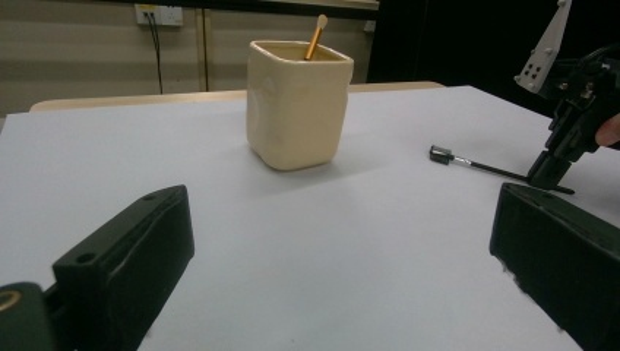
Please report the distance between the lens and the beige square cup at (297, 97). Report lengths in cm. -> 27.3 cm.
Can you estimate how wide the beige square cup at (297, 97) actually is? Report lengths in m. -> 0.097 m.
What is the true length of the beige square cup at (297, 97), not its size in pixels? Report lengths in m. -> 0.135 m.
